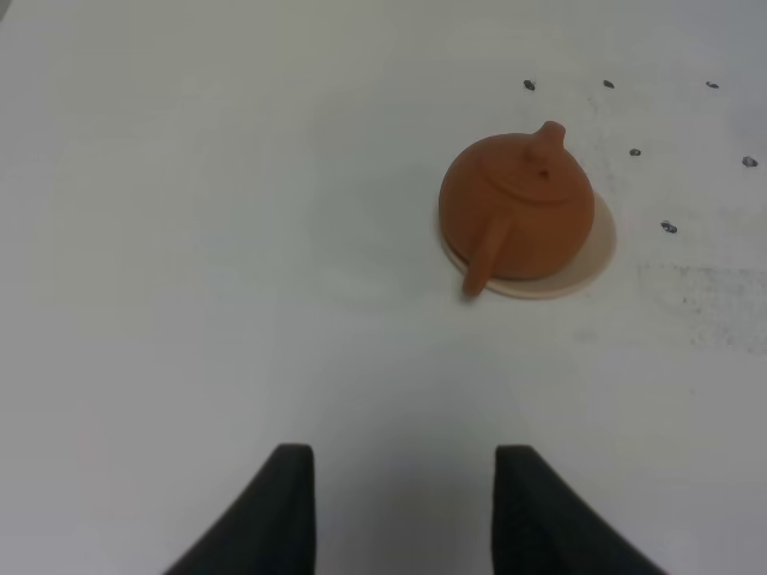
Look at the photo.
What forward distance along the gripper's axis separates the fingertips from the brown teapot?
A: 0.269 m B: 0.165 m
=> A
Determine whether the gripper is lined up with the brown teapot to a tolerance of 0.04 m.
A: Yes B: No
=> B
